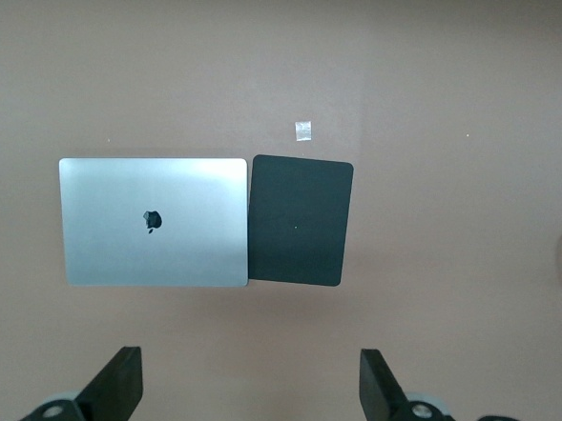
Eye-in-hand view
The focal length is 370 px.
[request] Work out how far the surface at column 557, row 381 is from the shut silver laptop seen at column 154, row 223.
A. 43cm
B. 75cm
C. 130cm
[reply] B. 75cm
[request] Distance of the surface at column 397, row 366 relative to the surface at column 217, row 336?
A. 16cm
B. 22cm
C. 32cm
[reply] C. 32cm
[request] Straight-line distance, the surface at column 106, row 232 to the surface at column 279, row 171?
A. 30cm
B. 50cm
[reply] A. 30cm
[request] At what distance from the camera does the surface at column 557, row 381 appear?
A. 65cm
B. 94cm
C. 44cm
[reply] A. 65cm
